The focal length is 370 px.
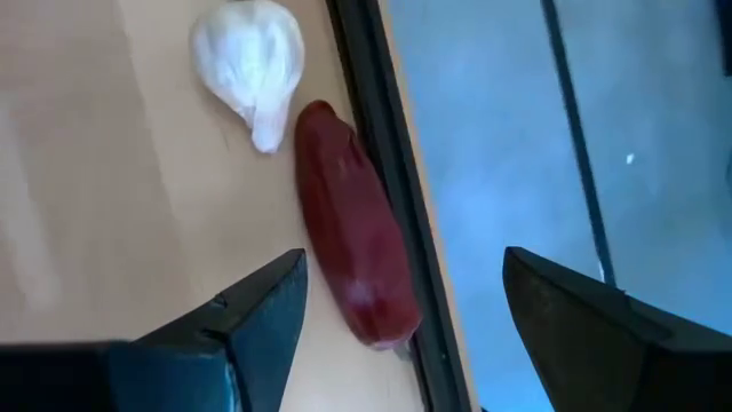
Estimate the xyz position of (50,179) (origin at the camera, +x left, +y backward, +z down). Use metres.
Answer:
(0.134, -0.159, -0.012)

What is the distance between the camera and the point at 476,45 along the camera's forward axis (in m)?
1.30

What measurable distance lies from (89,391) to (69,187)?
0.16 metres

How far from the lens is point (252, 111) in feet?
0.56

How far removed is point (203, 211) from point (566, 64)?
1.68m

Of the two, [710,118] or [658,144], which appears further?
[710,118]

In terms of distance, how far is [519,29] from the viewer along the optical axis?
1.39m

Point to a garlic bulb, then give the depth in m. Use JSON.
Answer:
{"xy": [253, 63], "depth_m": 0.154}

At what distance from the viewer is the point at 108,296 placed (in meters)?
0.17

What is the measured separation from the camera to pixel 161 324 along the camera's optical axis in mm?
172

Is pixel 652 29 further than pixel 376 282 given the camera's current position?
Yes

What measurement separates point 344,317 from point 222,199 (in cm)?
8.9

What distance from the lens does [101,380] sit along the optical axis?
0.04 metres

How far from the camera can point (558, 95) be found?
1450 mm

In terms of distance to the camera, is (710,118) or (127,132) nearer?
(127,132)

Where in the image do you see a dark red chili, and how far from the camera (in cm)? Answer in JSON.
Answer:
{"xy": [356, 258], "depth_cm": 17.8}

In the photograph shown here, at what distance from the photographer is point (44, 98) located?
0.521 feet

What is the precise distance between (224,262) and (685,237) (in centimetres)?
224.6

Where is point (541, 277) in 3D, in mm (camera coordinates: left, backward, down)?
(-40, -84, 16)
